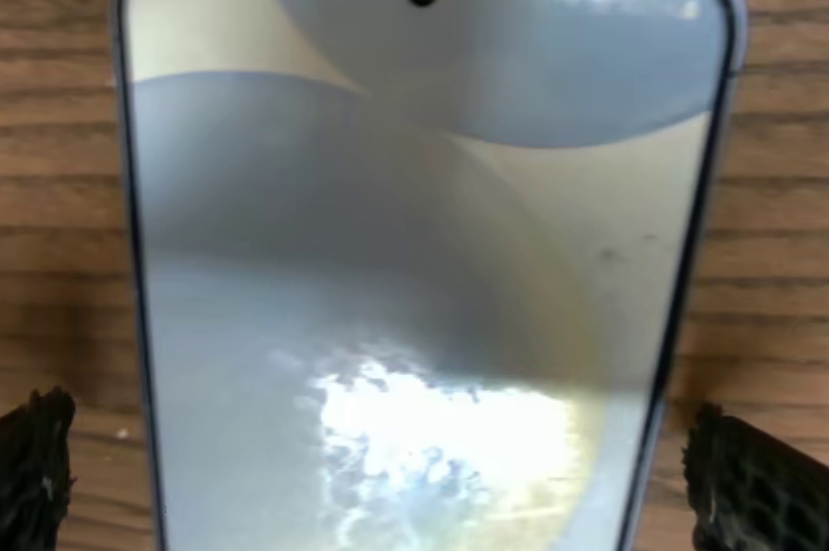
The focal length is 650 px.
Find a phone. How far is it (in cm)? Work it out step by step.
Location: (421, 113)
Edge pixels: (133, 252), (691, 252)
Size in pixels = 691 - 133 = 558 px
Physical size ≈ 8.2 cm
Depth = focal length × physical size / size in pixels = 650 × 8.2 / 558 = 9.6 cm
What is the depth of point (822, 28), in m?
0.082
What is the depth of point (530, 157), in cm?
9.0
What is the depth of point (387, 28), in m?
0.086
